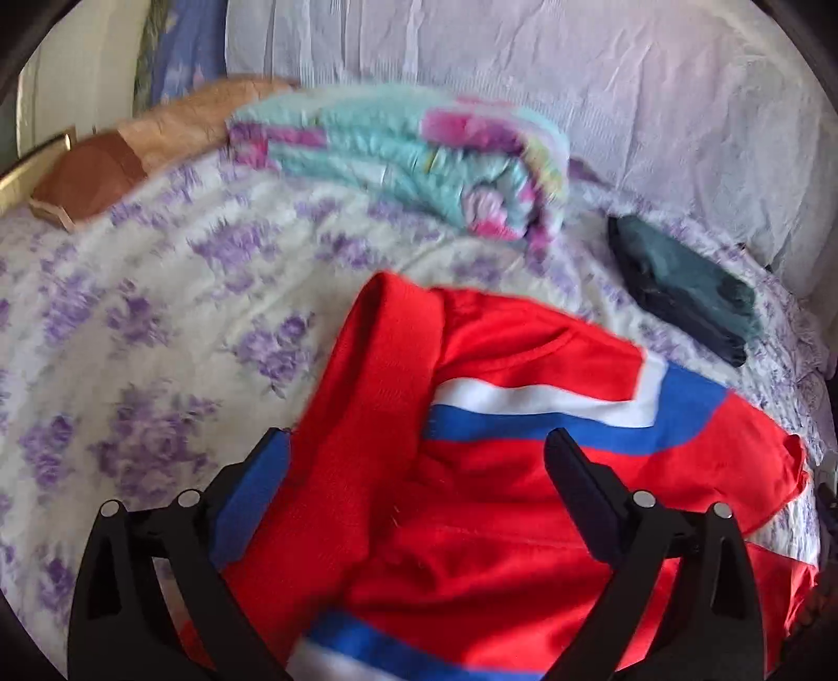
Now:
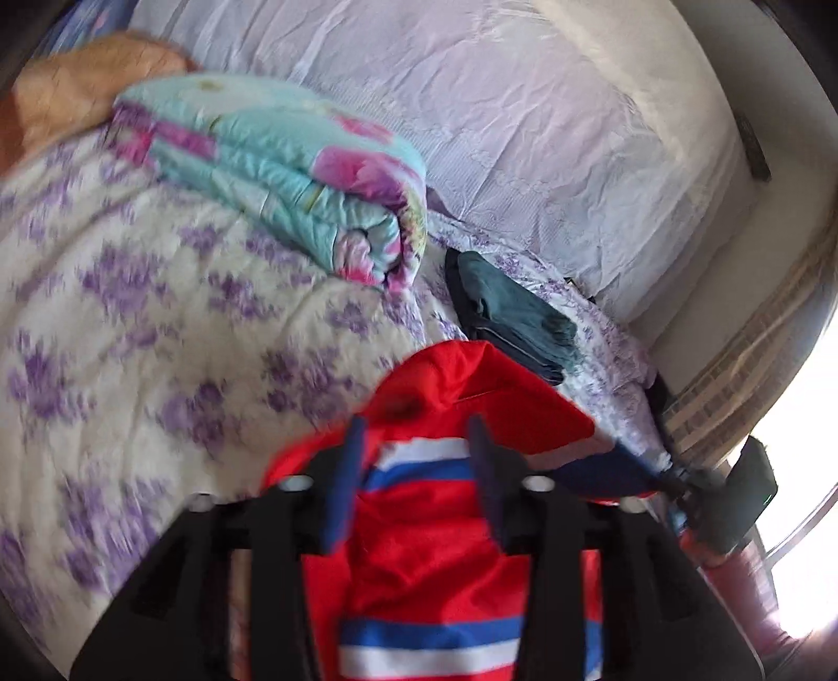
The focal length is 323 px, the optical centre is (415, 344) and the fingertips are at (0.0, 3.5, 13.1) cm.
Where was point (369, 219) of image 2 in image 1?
[491, 169]
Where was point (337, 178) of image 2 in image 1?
[448, 135]
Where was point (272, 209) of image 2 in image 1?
[392, 178]
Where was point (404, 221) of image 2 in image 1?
[529, 164]
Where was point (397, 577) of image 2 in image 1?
[432, 574]
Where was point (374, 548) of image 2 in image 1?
[409, 523]
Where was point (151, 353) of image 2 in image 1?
[245, 297]
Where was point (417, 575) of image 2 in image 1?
[464, 580]
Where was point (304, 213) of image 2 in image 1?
[424, 176]
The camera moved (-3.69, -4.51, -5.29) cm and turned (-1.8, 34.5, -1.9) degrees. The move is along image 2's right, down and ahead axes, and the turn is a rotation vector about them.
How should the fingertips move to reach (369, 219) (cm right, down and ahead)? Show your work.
Same point in image 1: (491, 169)
Lens distortion: too large to triangulate
Depth ≈ 30.2 cm
Right of the camera ≈ -4.6 cm
Down from the camera ≈ -12.4 cm
Offset = (right, down, depth) - fingertips = (-4.6, -12.4, 30.2) - (0.0, 3.5, 13.1) = (-4.6, -15.9, 17.1) cm
Is that point where the fingertips would close? no
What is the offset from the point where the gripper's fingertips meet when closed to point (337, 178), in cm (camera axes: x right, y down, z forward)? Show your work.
Same point in image 1: (448, 135)
Lens distortion: too large to triangulate
Depth ≈ 27.9 cm
Right of the camera ≈ -7.7 cm
Down from the camera ≈ -16.2 cm
Offset = (right, down, depth) - fingertips = (-7.7, -16.2, 27.9) - (0.0, 3.5, 13.1) = (-7.7, -19.7, 14.8) cm
Is that point where the fingertips would close? no
